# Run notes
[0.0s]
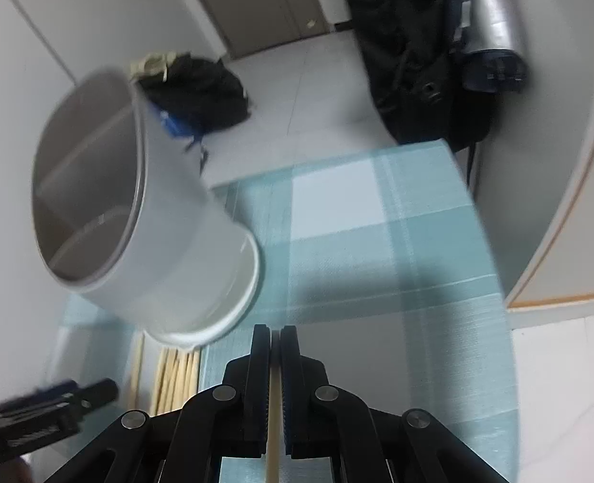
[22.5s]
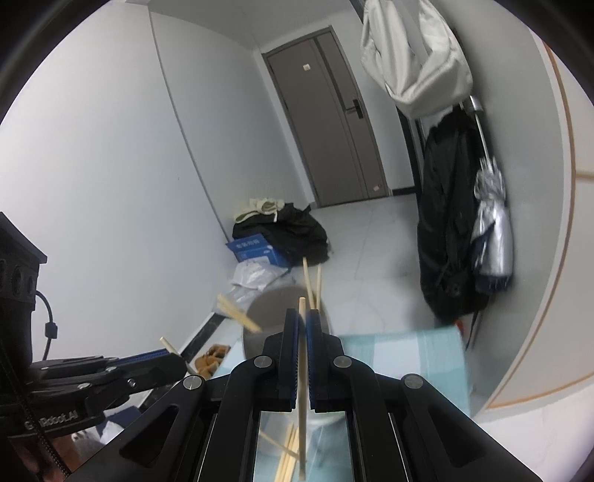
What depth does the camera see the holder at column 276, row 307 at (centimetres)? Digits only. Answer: 28.2
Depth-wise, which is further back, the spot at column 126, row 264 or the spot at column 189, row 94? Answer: spot at column 189, row 94
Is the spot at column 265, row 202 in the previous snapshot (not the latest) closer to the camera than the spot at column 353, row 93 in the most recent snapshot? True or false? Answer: true
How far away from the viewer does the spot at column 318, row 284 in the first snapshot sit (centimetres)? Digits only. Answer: 20.0
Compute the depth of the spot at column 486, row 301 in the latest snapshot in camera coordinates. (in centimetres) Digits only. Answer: 37.2
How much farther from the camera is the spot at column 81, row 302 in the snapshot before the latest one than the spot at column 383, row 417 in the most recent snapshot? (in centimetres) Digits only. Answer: 22.6
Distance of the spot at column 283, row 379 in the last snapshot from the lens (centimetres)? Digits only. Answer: 7.3
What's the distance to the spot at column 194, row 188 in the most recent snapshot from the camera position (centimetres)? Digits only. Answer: 120.9
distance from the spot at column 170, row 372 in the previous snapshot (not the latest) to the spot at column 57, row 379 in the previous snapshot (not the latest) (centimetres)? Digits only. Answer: 17.5
